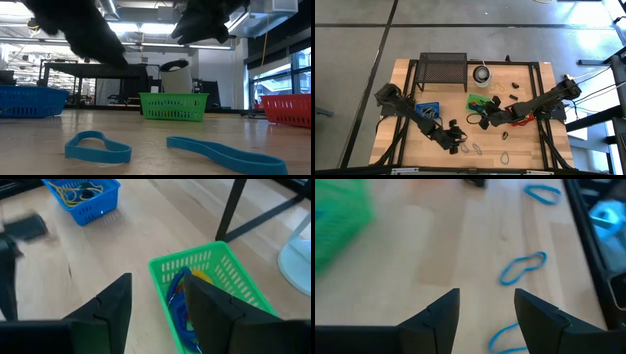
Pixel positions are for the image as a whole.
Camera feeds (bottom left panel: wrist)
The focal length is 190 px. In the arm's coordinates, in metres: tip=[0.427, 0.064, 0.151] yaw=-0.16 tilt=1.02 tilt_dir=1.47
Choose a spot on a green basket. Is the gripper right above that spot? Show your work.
Green basket: at (229, 270)
Where the gripper would land: (162, 342)
Offset right in the picture ≈ 0.097 m
Offset up in the picture ≈ 0.081 m
Picture right, in the arm's axes = (cos(yaw), sin(yaw)) = (cos(-0.16), sin(-0.16)) = (0.987, -0.159)
Picture up, in the arm's axes = (-sin(yaw), cos(yaw)) = (0.159, 0.987)
Move = offset right * picture right + offset up * picture up = 0.097 * (0.987, -0.159) + 0.081 * (0.159, 0.987) = (0.109, 0.065) m
New position = tip + move = (0.427, 0.064) + (0.109, 0.065) = (0.536, 0.129) m
Length of the move = sqrt(0.109^2 + 0.065^2) = 0.127 m
Lined up (within 0.02 m)? 0.127 >= 0.02, so no
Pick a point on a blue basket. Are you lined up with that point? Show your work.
Blue basket: at (81, 187)
Where the gripper would land: (162, 342)
Offset right in the picture ≈ -0.167 m
Offset up in the picture ≈ 0.323 m
Picture right, in the arm's axes = (cos(yaw), sin(yaw)) = (cos(-0.16), sin(-0.16)) = (0.987, -0.159)
Picture up, in the arm's axes = (-sin(yaw), cos(yaw)) = (0.159, 0.987)
Move = offset right * picture right + offset up * picture up = -0.167 * (0.987, -0.159) + 0.323 * (0.159, 0.987) = (-0.113, 0.345) m
New position = tip + move = (0.427, 0.064) + (-0.113, 0.345) = (0.314, 0.409) m
Length of the move = sqrt((-0.113)^2 + 0.345^2) = 0.363 m
Lined up (within 0.02 m)? 0.363 >= 0.02, so no
